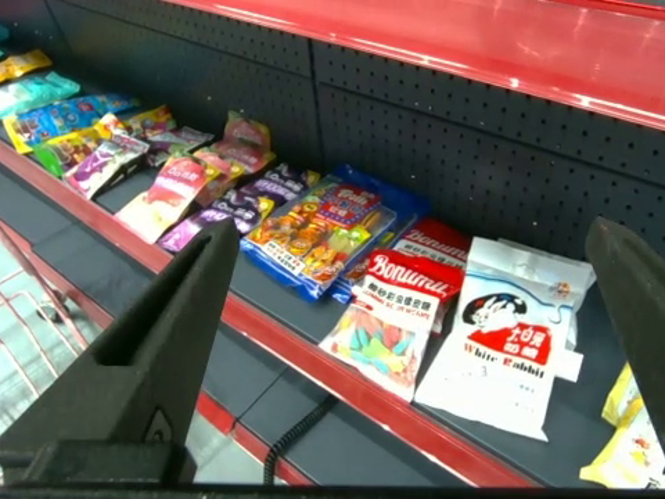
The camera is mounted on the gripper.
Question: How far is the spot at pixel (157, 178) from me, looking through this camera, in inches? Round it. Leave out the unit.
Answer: 32

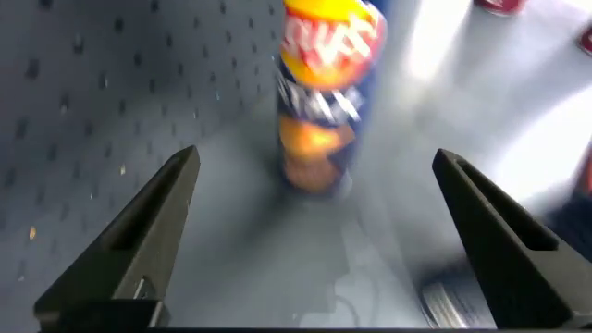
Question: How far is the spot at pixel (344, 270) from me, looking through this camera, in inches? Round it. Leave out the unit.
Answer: 9

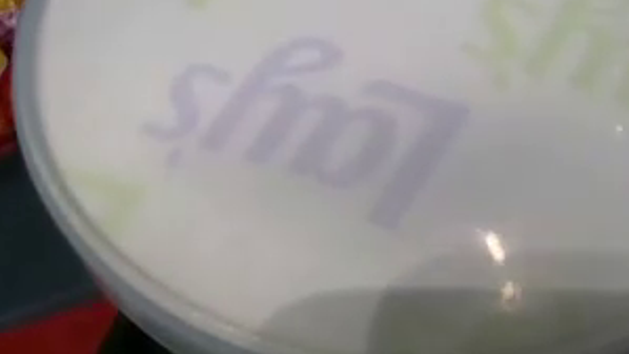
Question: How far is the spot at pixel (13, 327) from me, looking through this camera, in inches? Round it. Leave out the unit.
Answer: 15

